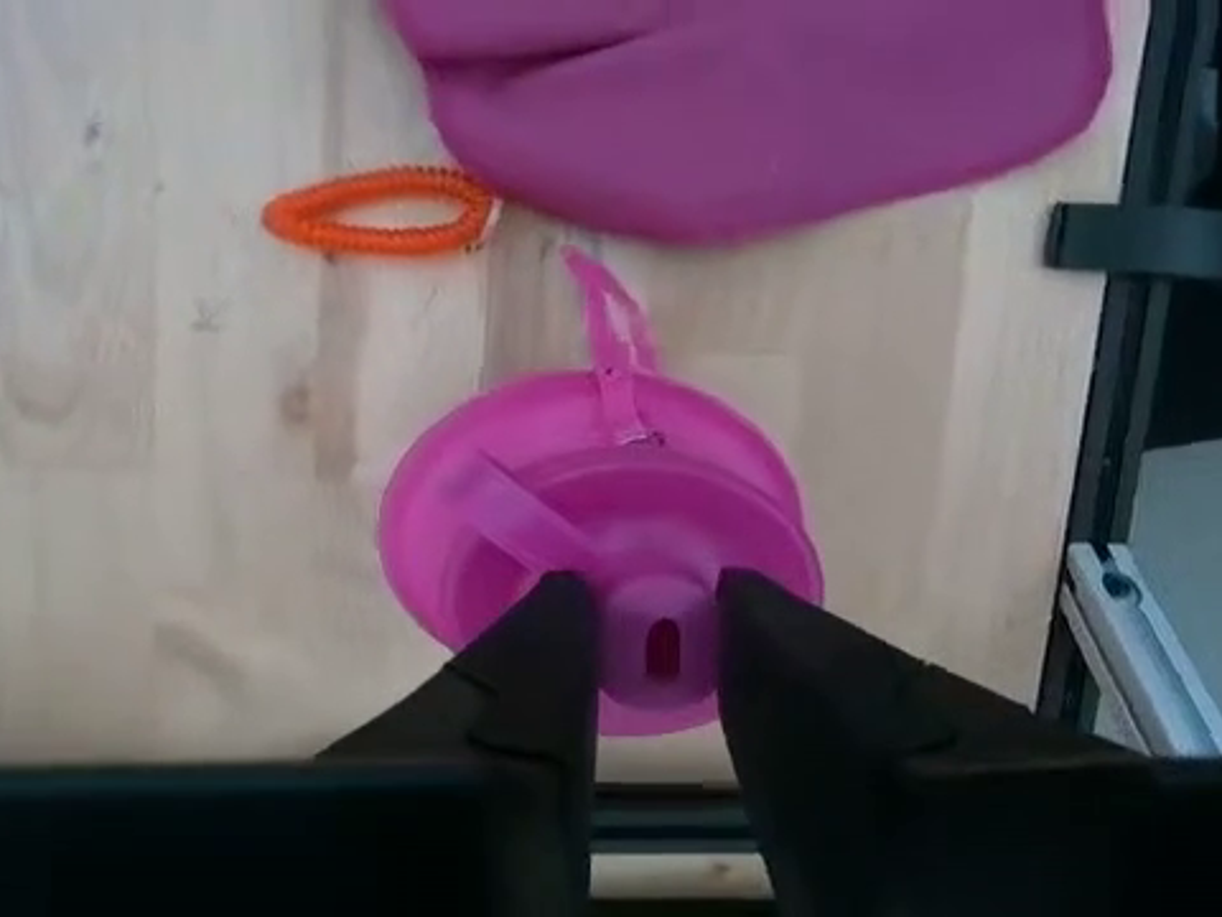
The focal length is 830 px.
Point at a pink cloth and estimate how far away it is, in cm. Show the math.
Pixel: (673, 118)
Edge pixels: (436, 120), (1088, 120)
Span in pixels = 1088 − 436 = 652 px
Actual span ≈ 16.4 cm
Distance from the camera = focal length × actual span ÷ span in pixels = 830 × 16.4 ÷ 652 = 20.9 cm
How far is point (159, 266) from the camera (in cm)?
20.8
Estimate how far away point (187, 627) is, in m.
0.226
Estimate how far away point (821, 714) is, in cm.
7.1
